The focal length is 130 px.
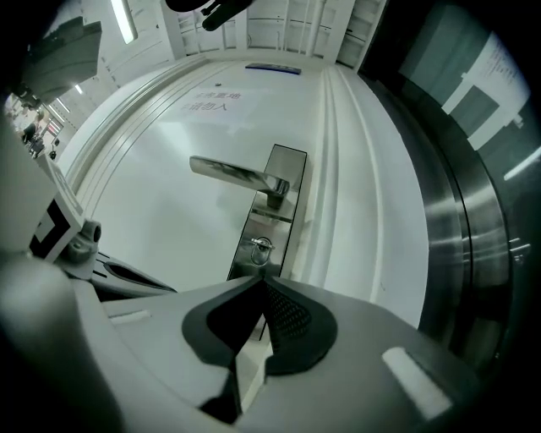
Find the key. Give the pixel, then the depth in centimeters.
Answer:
[260,244], 17.2 centimeters

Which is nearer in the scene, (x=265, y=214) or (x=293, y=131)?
(x=265, y=214)

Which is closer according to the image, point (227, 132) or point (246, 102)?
point (227, 132)

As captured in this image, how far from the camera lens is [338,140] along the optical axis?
214mm

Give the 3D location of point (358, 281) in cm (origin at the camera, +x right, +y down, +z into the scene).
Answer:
(10.9, 8.2, 12.6)

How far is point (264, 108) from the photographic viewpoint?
292 mm

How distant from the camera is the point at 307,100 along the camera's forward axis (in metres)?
0.327

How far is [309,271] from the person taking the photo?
0.145 meters

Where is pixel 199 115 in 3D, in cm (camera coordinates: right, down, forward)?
(-19.4, -27.3, 27.7)

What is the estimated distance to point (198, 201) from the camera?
20.1 cm

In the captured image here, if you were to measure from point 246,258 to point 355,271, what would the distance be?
14.2 centimetres

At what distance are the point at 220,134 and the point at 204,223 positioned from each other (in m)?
0.207

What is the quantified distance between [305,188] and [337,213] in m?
0.069

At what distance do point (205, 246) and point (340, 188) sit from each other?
8.77 inches

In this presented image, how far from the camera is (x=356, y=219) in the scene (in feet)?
0.508

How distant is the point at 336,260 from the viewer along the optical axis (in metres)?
0.142

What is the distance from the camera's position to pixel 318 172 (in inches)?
7.93

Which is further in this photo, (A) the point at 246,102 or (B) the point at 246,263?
(A) the point at 246,102
